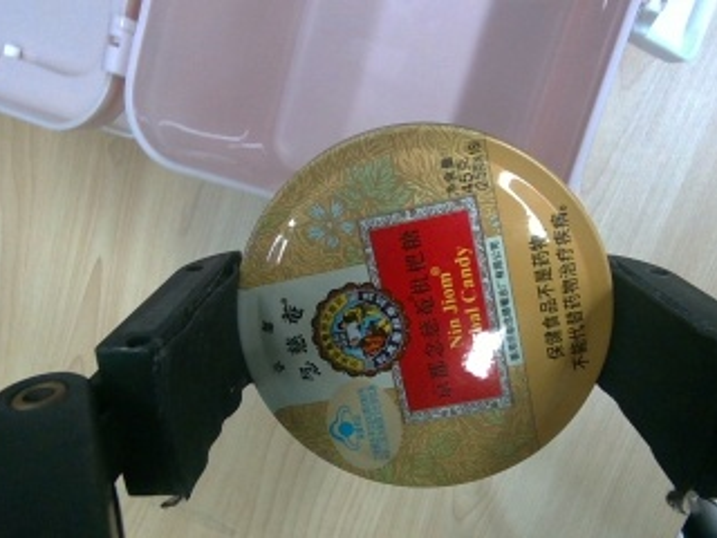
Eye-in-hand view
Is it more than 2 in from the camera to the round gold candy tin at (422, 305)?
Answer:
Yep
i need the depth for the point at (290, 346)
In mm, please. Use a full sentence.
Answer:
In camera coordinates, the point at (290, 346) has a depth of 91 mm.
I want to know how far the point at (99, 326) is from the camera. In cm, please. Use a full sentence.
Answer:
From the viewpoint of this photo, the point at (99, 326) is 33.9 cm away.
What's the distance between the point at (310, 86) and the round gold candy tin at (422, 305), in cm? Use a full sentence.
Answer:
The 3D distance between the point at (310, 86) and the round gold candy tin at (422, 305) comes to 23.2 cm.
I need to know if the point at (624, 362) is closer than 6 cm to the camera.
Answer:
Nope
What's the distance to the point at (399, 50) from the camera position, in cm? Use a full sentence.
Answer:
The point at (399, 50) has a depth from the camera of 27.4 cm.
